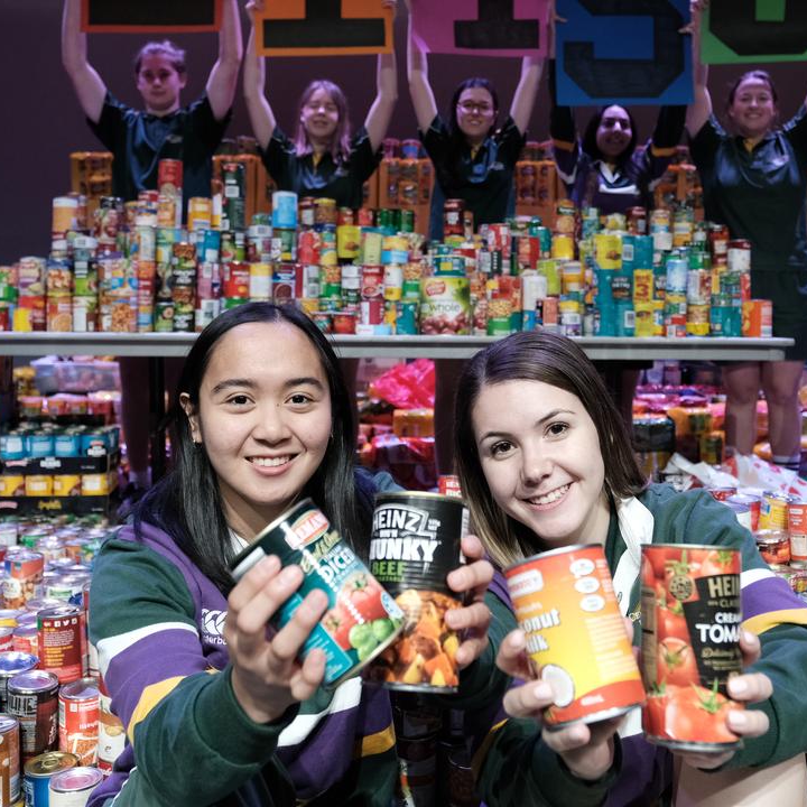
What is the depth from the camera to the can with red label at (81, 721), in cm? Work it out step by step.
Opposite edges: (81, 679), (79, 764)
Actual span across the view ≈ 15.0 cm
Span in pixels = √((81 − 79)² + (764 − 679)²) = 85 px
Focal length ≈ 930 px
Depth = focal length × actual span / span in pixels = 930 × 15.0 / 85 = 164.1 cm
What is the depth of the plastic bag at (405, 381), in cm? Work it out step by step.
Opposite edges: (368, 386), (435, 385)
Actual span across the view ≈ 37.7 cm
Span in pixels = √((435 − 368)² + (386 − 385)²) = 67 px
Depth = focal length × actual span / span in pixels = 930 × 37.7 / 67 = 523.3 cm
